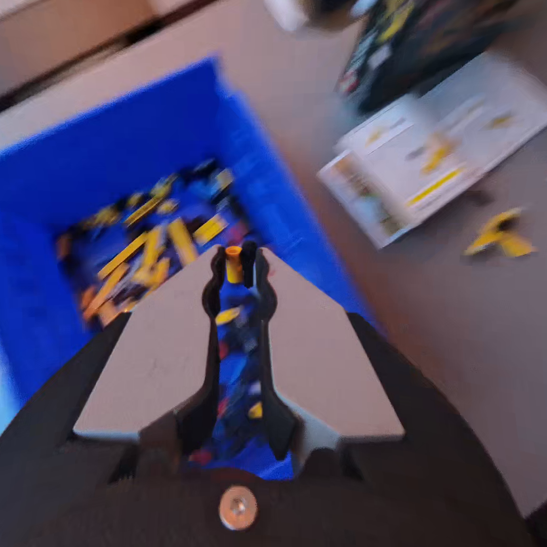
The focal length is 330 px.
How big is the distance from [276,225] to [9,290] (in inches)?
8.01

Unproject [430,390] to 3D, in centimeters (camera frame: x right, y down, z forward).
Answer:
(3.4, 2.6, 7.6)

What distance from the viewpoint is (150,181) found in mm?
310

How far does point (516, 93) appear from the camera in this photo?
37.2 centimetres

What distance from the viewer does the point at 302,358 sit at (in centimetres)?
8.1

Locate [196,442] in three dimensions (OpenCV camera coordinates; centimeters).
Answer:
(-1.8, 3.9, 7.3)

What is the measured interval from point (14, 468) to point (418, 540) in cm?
6.7

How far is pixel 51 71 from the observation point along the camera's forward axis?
337mm

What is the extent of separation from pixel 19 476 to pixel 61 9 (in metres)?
0.491

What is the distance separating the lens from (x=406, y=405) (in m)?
0.072

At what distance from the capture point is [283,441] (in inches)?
2.91

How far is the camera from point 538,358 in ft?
1.043

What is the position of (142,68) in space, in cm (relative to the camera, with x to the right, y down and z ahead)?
(-14.4, -22.3, 34.6)

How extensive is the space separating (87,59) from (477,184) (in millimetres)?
436

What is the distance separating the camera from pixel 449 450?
64 mm

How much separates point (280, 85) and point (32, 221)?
0.927 feet

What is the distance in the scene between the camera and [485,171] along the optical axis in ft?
1.140

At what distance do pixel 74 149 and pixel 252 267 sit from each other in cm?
19.3
